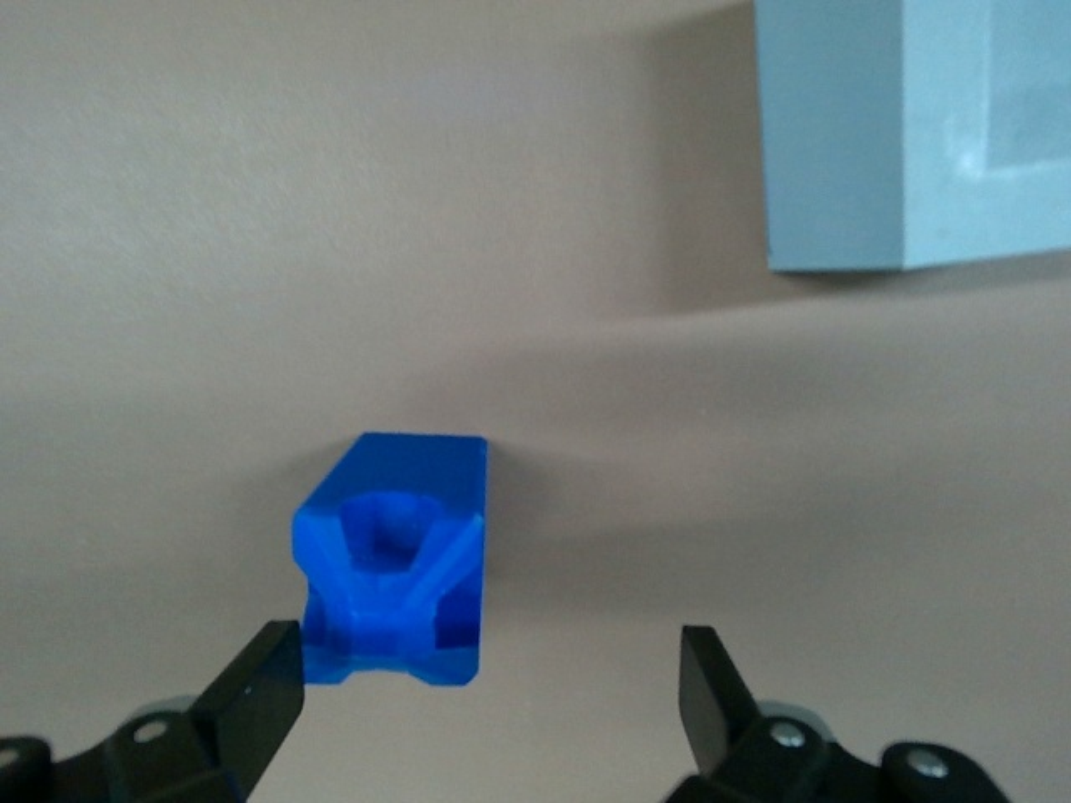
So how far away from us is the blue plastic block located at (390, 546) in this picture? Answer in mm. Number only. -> 157
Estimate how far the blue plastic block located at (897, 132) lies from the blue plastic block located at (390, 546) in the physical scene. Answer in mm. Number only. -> 155
